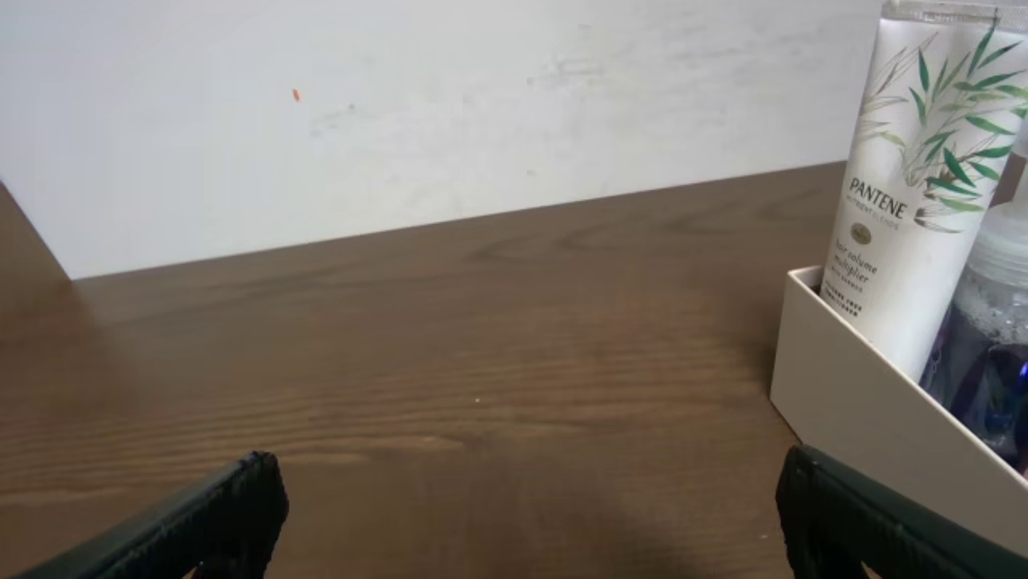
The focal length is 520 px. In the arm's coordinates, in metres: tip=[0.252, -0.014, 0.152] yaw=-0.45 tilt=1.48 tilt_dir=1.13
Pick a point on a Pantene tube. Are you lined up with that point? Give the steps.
Pantene tube: pixel (921, 177)
Spot straight below the gripper: below the picture
Gap right in the picture ≈ 0.151 m
Gap up in the picture ≈ 0.124 m
Picture right, in the arm's axes = (cos(yaw), sin(yaw)) = (cos(-0.45), sin(-0.45)) = (0.900, -0.435)
Picture up, in the arm's axes = (-sin(yaw), cos(yaw)) = (0.435, 0.900)
Move = gap right · picture right + gap up · picture up = 0.151 · (0.900, -0.435) + 0.124 · (0.435, 0.900) = (0.190, 0.046) m
Goal = tip + move = (0.252, -0.014) + (0.190, 0.046) = (0.442, 0.032) m
Distance to move = √(0.190² + 0.046²) = 0.195 m
Lined up (within 0.02 m)? 0.195 ≥ 0.02, so no
